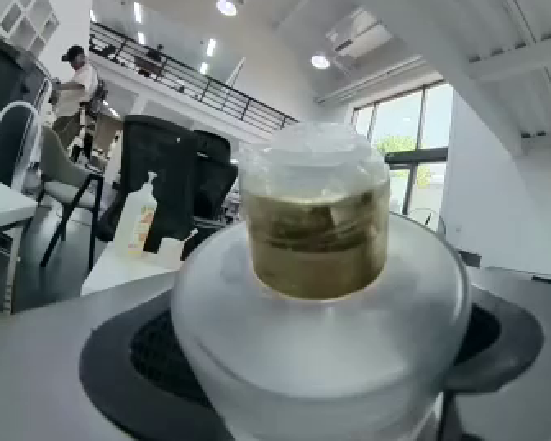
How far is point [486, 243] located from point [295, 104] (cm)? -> About 641.7 centimeters apart.
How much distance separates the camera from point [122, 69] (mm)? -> Around 4983 millimeters.
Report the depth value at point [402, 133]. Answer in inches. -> That's 192.4 inches.
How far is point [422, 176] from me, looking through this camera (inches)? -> It's roughly 168.7 inches from the lens.
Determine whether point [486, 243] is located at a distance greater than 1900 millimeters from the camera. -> Yes
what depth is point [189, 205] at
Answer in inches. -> 39.5 inches from the camera.
